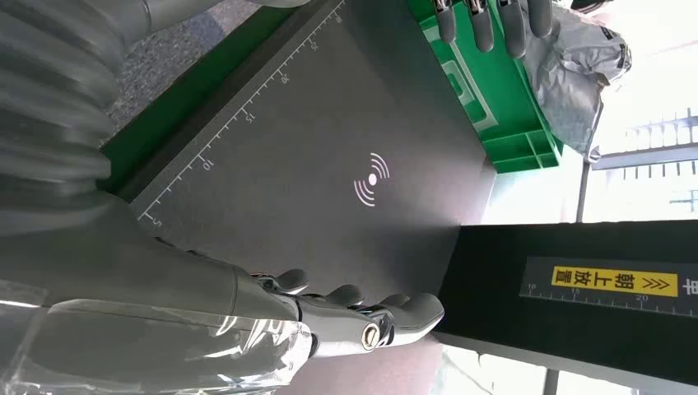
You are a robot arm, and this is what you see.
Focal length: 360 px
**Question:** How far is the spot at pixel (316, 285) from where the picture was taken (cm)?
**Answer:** The depth is 28.6 cm.

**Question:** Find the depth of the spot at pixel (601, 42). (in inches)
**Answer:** The spot at pixel (601, 42) sits about 15.0 in away.

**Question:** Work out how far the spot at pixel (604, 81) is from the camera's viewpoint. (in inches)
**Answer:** Roughly 15.0 in.

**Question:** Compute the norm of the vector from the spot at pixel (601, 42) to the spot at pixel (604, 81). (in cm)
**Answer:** Approximately 4.3 cm.

